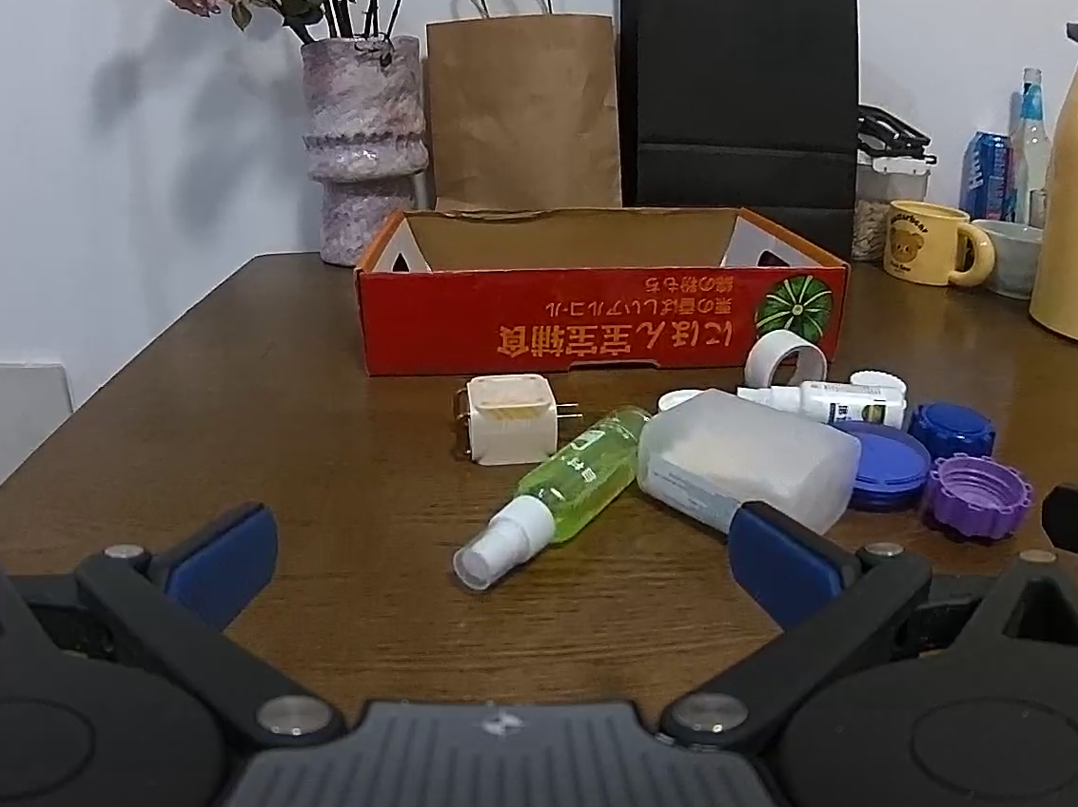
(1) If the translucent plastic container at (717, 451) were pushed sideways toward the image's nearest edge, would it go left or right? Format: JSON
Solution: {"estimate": "right"}
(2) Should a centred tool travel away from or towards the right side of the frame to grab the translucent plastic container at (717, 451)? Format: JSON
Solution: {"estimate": "towards"}
